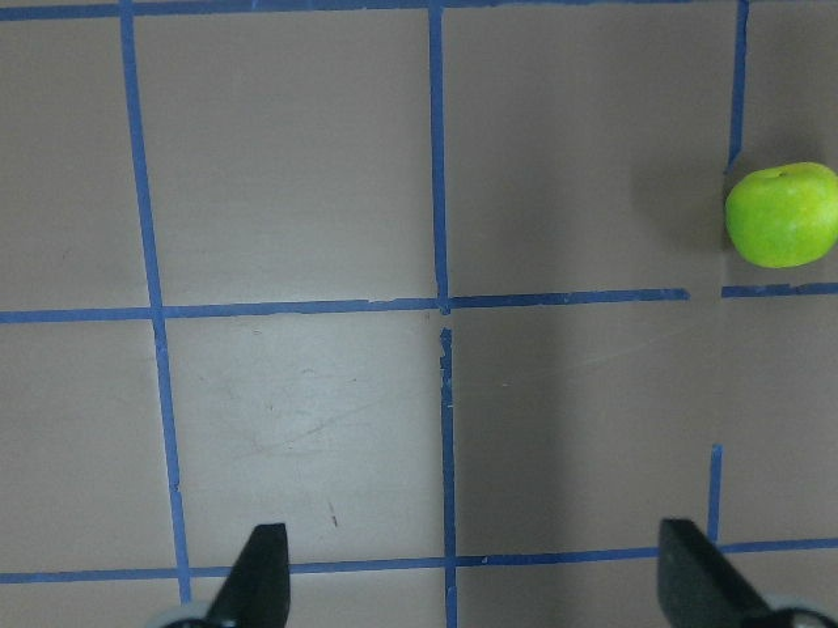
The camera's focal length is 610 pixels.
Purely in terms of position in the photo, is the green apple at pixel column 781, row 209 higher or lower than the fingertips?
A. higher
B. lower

A. higher

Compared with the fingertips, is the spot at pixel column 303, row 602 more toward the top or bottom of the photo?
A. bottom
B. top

A. bottom

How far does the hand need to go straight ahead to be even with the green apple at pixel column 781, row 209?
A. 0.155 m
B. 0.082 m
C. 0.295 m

C. 0.295 m

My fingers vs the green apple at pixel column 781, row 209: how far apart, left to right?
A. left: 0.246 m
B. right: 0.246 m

B. right: 0.246 m

